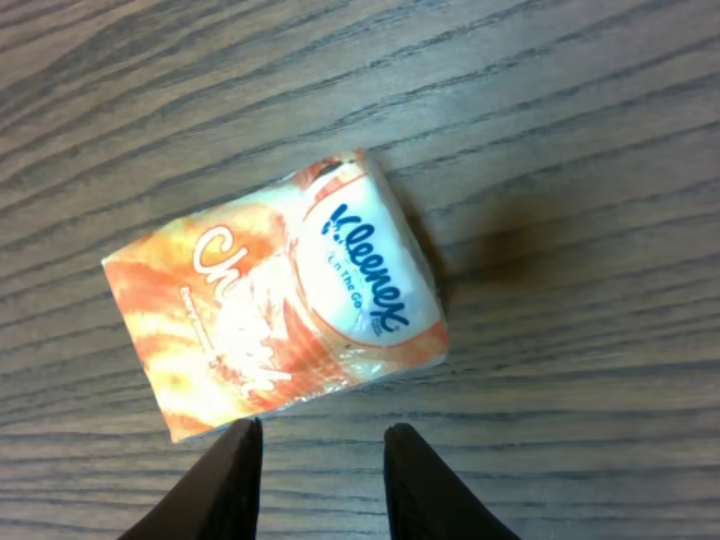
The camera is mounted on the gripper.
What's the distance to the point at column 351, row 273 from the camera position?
Approx. 10.6cm
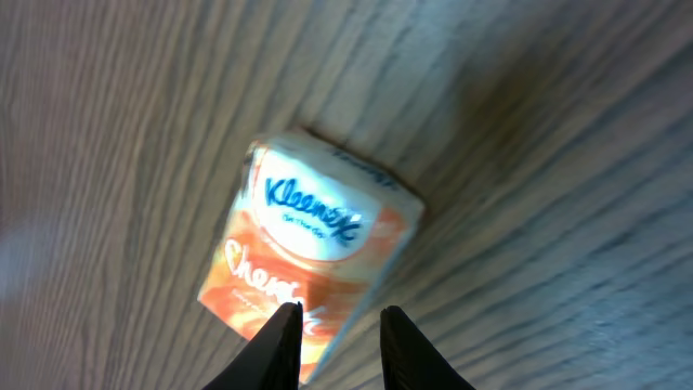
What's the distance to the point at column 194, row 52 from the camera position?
Approx. 12.8cm
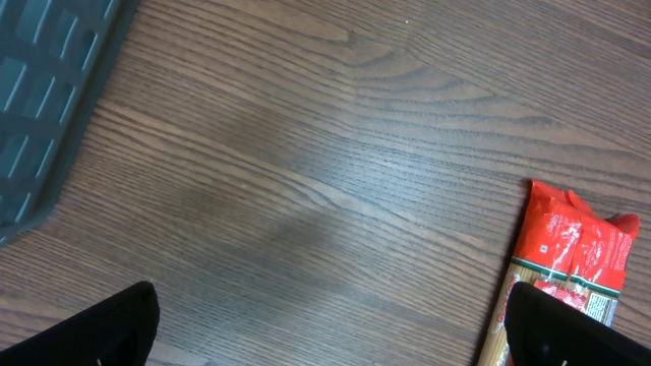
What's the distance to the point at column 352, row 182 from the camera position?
Approx. 26.6cm
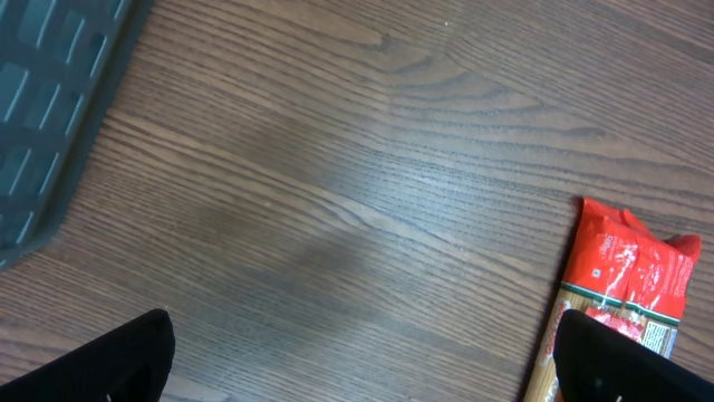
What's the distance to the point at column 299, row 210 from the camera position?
Approx. 26.2cm
